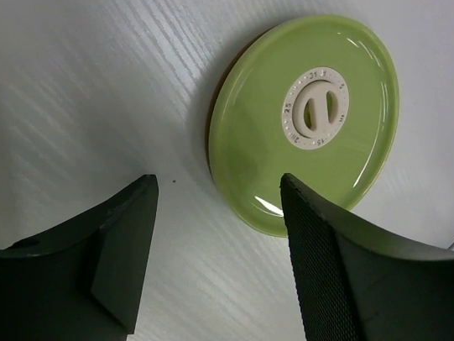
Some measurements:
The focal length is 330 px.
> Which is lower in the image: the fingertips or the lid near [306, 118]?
the fingertips
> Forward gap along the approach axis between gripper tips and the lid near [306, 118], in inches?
about 1.5 inches
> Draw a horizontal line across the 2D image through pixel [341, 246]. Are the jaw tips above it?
yes
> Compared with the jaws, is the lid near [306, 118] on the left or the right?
right
